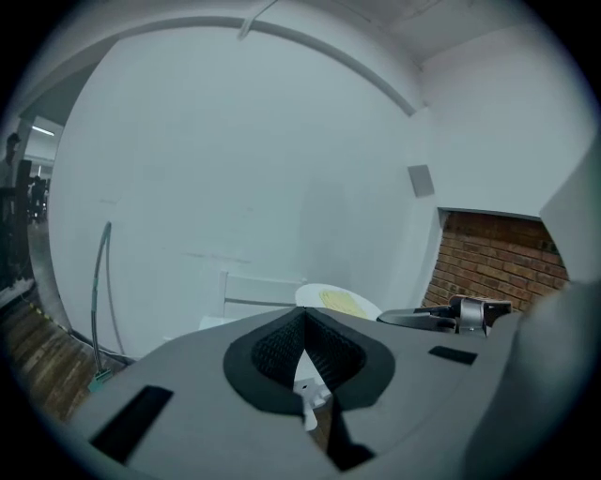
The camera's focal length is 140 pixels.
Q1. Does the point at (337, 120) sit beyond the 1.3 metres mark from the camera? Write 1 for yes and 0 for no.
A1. 0

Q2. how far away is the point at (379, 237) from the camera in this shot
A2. 0.742 metres

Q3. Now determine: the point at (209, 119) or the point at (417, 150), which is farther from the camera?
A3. the point at (417, 150)

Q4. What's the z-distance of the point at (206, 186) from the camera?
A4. 0.429 metres

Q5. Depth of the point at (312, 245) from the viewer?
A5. 0.604 metres

